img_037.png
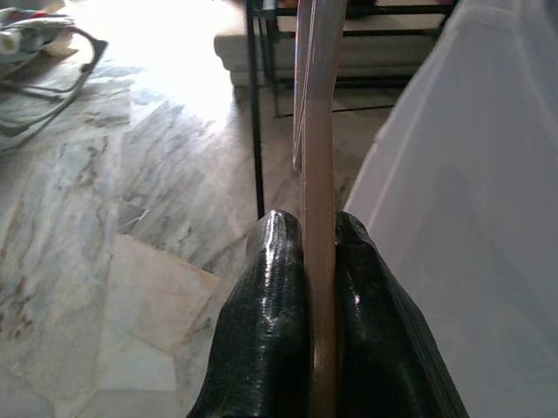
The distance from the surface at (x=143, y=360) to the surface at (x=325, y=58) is 32.6 inches.
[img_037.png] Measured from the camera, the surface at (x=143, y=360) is 29.9 inches away.
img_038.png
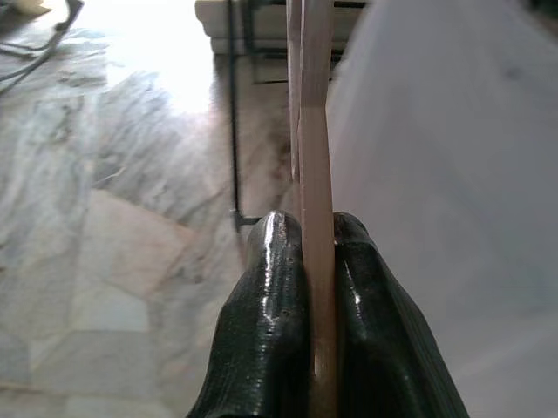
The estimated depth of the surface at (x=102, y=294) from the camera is 31.4 inches.
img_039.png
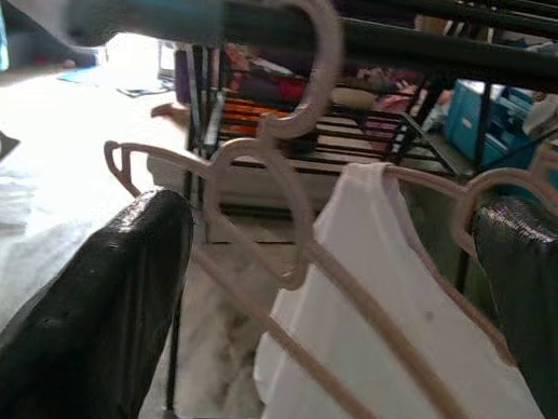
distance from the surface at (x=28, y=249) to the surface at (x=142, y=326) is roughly 53.5 inches
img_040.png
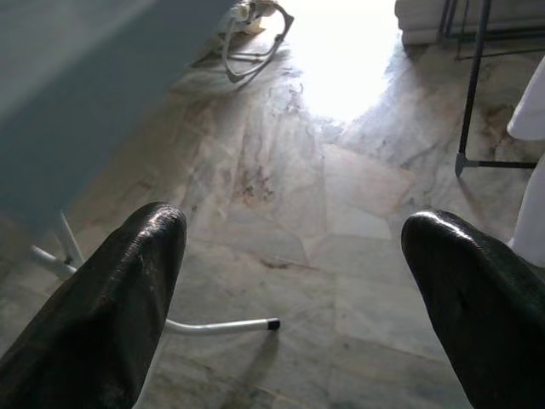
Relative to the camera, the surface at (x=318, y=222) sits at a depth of 38.7 inches.
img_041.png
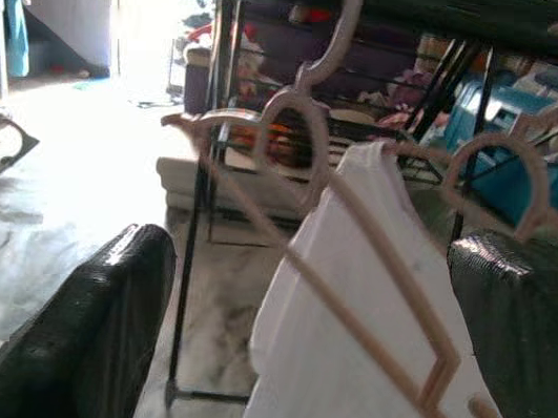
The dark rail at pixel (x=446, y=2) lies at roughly 10.1 inches from the camera.
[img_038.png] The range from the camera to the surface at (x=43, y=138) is 42.2 inches.
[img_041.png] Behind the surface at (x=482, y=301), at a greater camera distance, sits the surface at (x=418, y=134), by 43.2 inches.
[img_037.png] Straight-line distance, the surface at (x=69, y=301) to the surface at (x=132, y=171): 16.8 inches.
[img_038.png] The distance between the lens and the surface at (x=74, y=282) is 31.9 inches.
